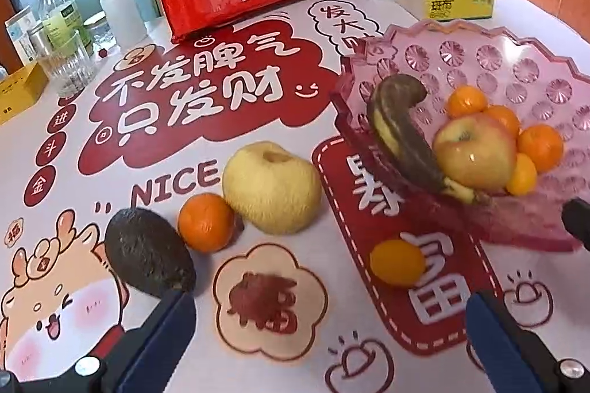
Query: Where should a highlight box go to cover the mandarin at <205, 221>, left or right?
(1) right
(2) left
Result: (2) left
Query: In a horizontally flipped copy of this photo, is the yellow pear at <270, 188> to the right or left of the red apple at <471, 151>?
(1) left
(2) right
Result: (2) right
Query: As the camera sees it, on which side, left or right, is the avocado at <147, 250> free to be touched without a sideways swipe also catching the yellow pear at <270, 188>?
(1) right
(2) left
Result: (2) left
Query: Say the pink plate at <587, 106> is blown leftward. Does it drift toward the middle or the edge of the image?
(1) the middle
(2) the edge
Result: (1) the middle
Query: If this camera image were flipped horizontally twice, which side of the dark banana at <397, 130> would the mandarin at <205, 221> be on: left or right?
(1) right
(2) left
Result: (2) left
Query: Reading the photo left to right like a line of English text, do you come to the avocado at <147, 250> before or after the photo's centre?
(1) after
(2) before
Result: (2) before
